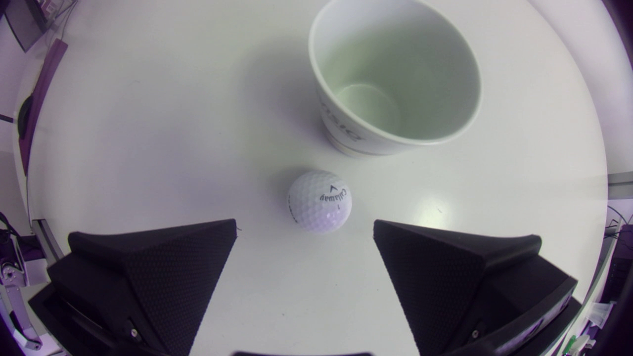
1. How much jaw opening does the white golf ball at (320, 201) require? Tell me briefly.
The estimated width of the white golf ball at (320, 201) is 1.6 in.
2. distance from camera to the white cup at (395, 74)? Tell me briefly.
The distance between the lens and the white cup at (395, 74) is 5.6 in.
